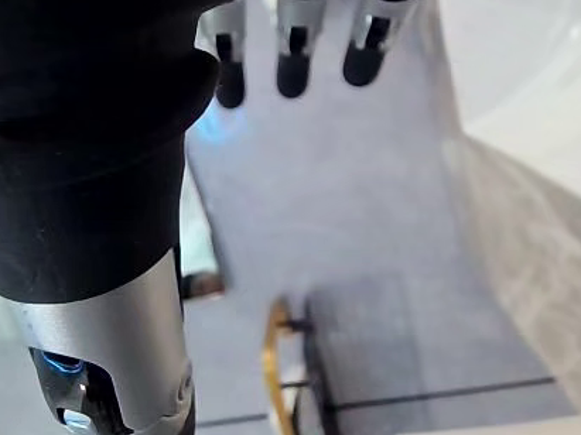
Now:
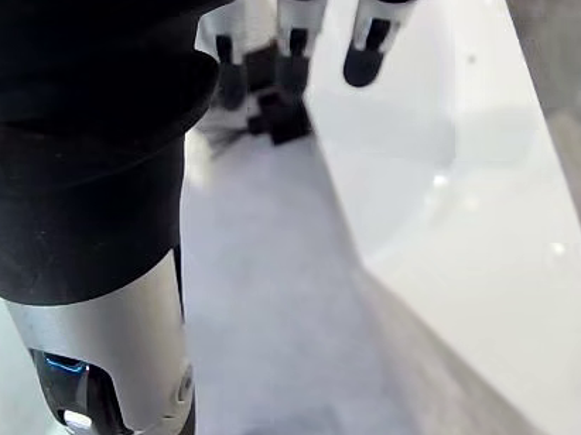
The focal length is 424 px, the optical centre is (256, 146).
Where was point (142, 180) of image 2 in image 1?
on the gripper
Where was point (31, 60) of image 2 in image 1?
on the gripper
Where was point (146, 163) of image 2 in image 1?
on the gripper
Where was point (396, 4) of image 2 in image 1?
on the gripper
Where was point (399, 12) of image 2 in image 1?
on the gripper
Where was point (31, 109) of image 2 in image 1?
on the gripper
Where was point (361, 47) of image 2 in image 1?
on the gripper
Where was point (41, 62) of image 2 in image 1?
on the gripper
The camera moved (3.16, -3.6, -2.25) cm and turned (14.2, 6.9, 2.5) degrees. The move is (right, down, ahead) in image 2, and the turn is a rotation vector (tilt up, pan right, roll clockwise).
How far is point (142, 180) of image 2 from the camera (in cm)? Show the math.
In image 1: it moves with the camera, so can't triangulate
Depth by eye ≈ 6.4 cm
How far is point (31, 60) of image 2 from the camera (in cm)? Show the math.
In image 1: it moves with the camera, so can't triangulate
Depth by eye ≈ 4.6 cm
